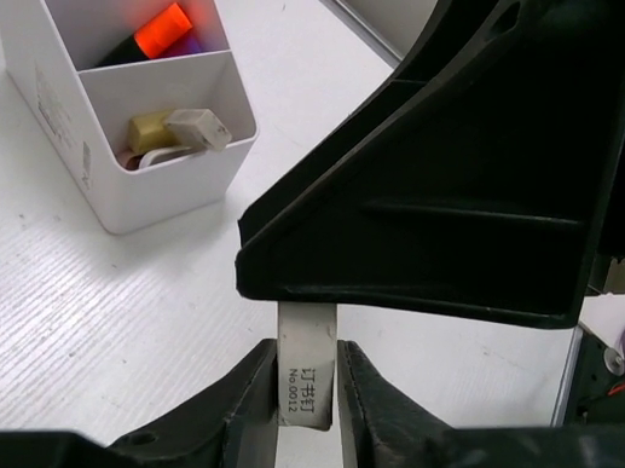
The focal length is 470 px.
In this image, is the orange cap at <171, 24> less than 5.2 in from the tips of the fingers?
No
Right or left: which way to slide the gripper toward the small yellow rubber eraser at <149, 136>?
Left
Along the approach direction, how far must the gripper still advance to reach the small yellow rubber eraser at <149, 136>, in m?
0.171 m
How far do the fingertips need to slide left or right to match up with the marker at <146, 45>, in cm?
10.0 cm to the left
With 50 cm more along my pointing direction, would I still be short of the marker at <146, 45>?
No
